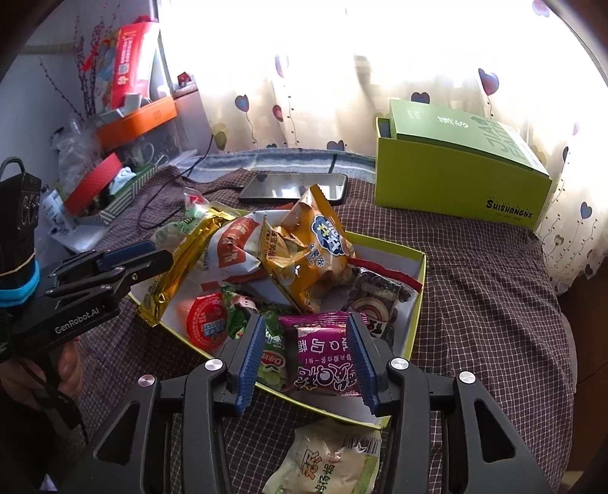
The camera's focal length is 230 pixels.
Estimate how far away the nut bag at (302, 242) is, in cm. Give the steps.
Physical size ~ 7.0 cm
Edge pixels: (283, 217), (335, 285)
Size in pixels = sqrt((335 - 283)**2 + (285 - 217)**2) = 86 px
Distance from the camera = focal length * physical size / size in pixels = 230 * 7.0 / 86 = 18.7 cm
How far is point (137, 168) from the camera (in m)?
0.512
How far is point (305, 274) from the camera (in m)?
0.168
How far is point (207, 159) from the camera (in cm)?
48.2
